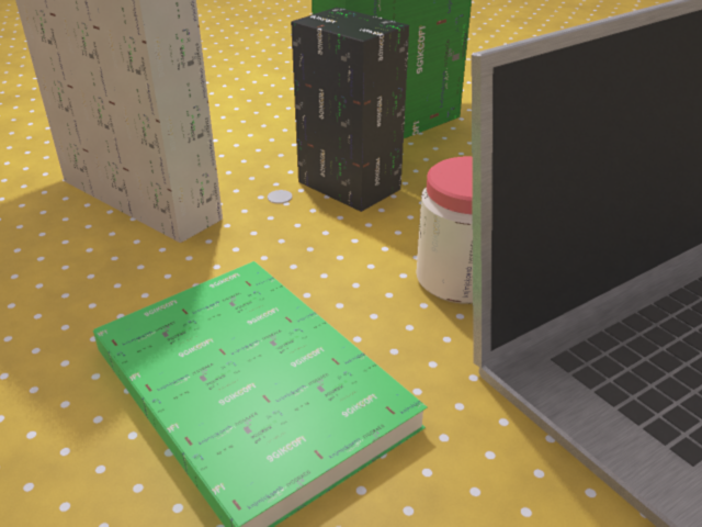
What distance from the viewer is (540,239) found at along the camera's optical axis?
0.48 m

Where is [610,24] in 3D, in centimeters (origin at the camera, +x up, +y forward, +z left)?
(15.1, 44.3, -16.4)

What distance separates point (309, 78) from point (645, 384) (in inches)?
15.45

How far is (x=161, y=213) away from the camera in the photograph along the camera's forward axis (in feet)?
2.08

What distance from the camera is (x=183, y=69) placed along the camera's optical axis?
56.7 cm

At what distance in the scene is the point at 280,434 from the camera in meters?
0.43

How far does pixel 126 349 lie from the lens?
489mm

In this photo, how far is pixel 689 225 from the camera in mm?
581

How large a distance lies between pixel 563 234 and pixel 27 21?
1.689 ft

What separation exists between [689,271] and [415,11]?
1.249 feet

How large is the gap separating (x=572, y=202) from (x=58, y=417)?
0.38m

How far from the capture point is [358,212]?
2.244ft

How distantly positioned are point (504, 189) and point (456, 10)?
1.364ft

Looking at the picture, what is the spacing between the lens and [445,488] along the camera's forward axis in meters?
0.42

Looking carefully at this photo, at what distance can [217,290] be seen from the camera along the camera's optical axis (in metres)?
0.55

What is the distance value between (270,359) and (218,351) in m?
0.04

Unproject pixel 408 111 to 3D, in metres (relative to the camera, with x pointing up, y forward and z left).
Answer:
(0.177, 0.803, -0.067)

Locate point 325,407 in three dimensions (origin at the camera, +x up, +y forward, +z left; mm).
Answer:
(-94, 445, 17)
